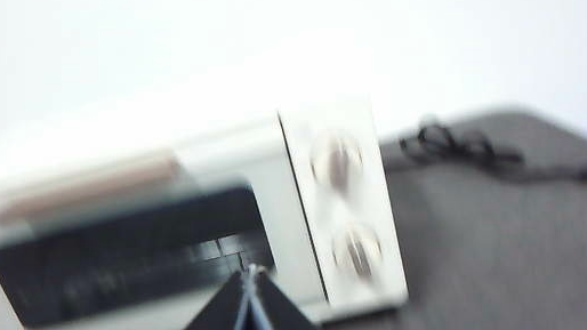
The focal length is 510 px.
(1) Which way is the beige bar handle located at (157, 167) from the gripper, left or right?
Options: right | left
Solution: left
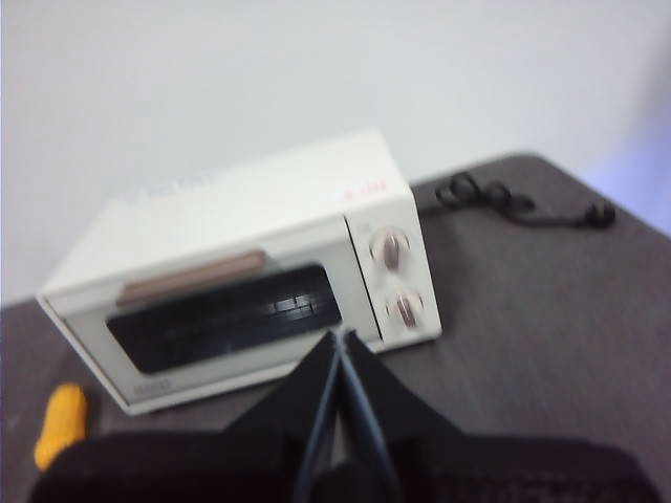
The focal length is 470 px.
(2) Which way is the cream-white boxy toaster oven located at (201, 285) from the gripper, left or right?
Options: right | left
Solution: left
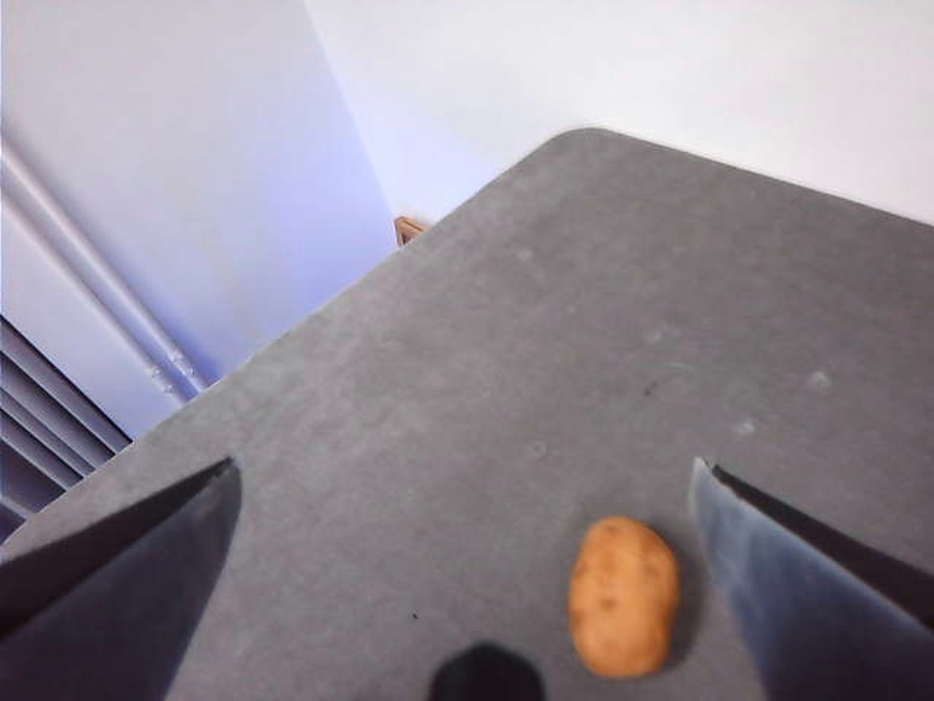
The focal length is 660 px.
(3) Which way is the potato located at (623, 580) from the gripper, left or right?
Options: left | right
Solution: right
